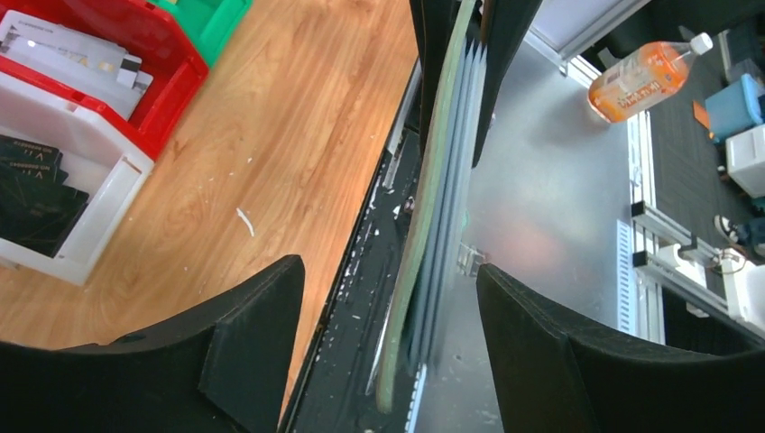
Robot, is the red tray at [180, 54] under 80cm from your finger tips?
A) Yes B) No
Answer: A
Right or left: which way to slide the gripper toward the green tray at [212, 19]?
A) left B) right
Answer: A
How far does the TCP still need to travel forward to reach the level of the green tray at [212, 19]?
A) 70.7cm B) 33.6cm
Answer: B
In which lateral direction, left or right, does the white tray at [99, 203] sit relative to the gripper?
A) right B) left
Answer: B
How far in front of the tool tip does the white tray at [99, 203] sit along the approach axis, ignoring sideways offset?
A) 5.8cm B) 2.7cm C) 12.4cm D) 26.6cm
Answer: C
